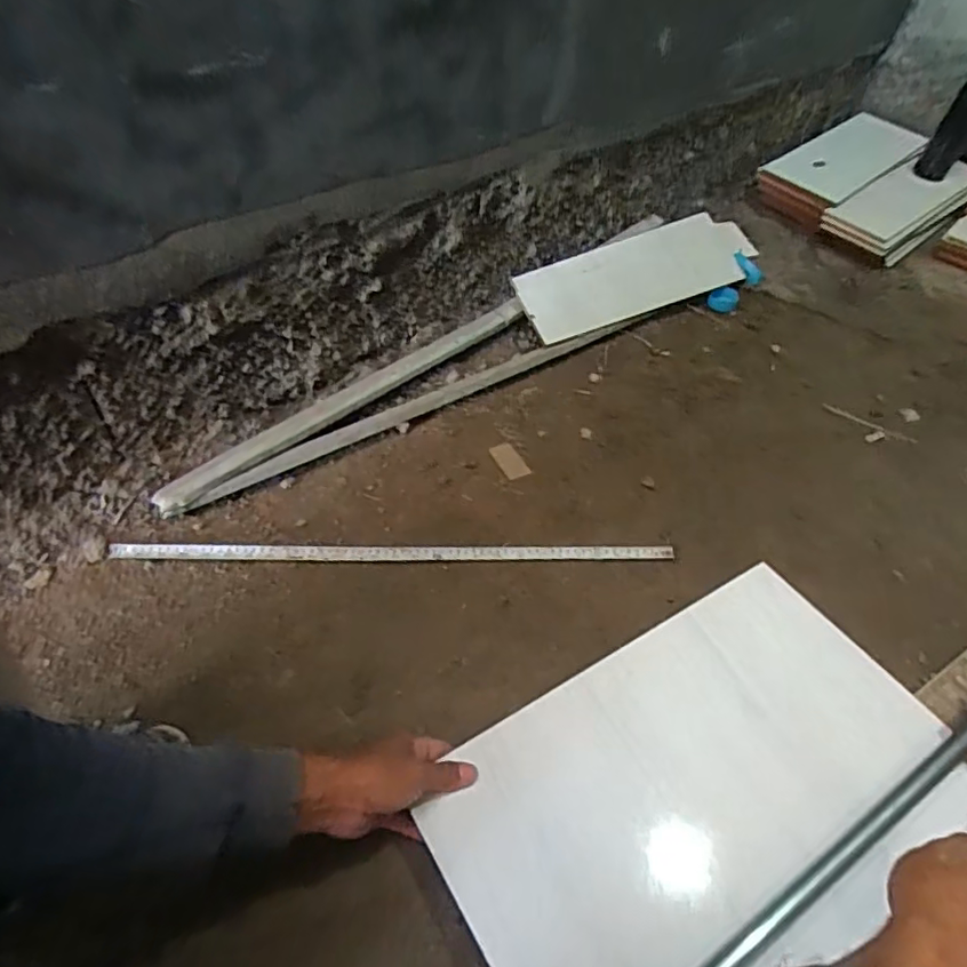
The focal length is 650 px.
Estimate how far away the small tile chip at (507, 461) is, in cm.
95.6
